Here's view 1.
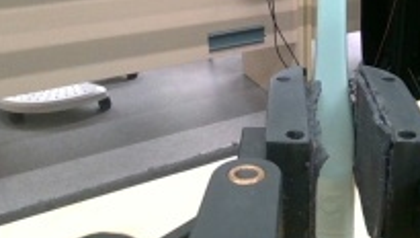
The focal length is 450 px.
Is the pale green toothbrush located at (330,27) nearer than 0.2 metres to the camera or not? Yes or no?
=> yes
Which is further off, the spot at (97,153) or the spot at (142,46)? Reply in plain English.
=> The spot at (97,153) is the more distant one.
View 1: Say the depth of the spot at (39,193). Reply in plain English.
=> Somewhere near 1.66 metres.
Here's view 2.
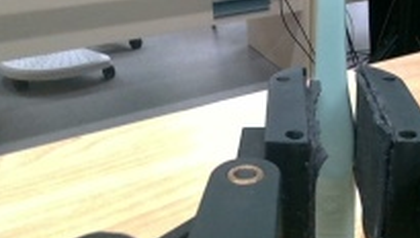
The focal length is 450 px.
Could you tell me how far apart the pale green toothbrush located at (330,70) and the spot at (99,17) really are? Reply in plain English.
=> Roughly 1.49 metres in a straight line.
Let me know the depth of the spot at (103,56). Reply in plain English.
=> Roughly 2.16 metres.
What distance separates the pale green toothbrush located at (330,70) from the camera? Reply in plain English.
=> Roughly 0.09 metres.
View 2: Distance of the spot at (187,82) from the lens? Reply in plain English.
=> Roughly 2.08 metres from the viewpoint.
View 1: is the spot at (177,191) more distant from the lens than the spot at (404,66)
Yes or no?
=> no
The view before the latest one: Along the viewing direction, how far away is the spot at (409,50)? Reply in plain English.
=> About 1.43 metres.
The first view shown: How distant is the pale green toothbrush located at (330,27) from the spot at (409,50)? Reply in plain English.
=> 1.51 metres
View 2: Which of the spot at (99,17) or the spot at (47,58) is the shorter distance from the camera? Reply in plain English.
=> The spot at (99,17) is nearer.
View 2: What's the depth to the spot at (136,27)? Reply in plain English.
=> Looks like 1.55 metres.
